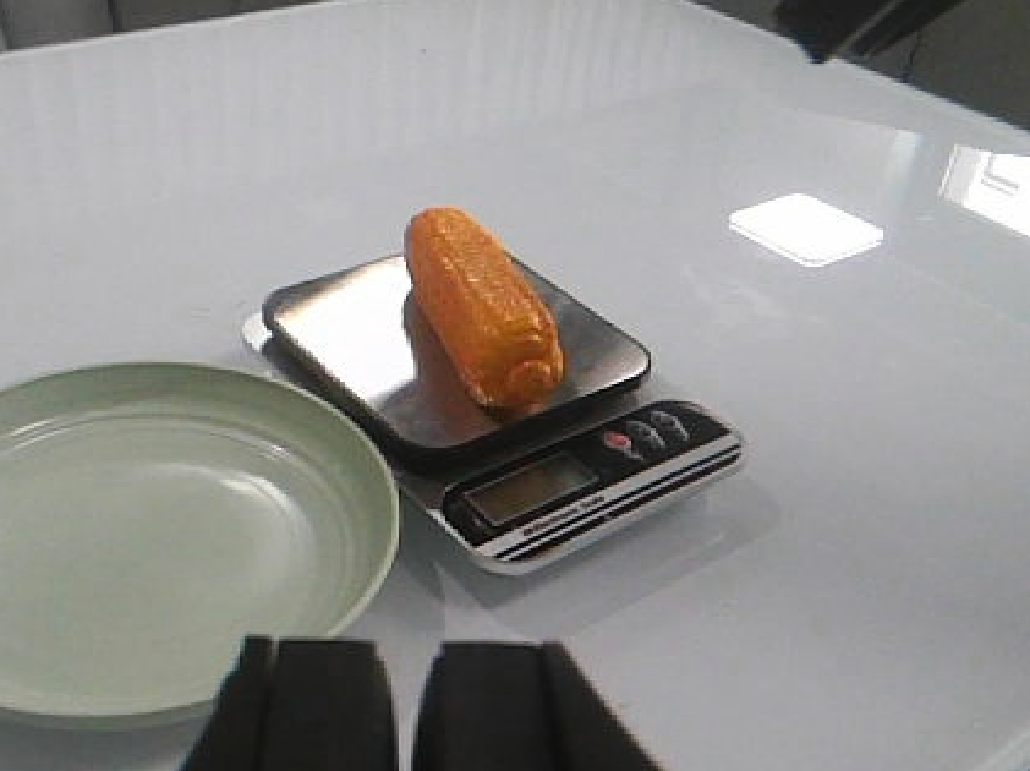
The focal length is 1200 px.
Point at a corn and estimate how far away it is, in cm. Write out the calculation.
Position in the image: (495, 329)
Edges: (436, 331), (527, 279)
Size in pixels = √((527 − 436)² + (331 − 279)²) = 105 px
Real size ≈ 4.4 cm
Depth = focal length × real size / size in pixels = 1200 × 4.4 / 105 = 50.3 cm
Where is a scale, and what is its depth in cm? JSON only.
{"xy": [529, 485], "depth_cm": 47.7}
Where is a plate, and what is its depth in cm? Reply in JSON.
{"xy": [72, 549], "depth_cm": 45.7}
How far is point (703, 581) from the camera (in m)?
0.474
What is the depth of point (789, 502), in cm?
51.8
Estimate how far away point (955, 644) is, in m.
0.455
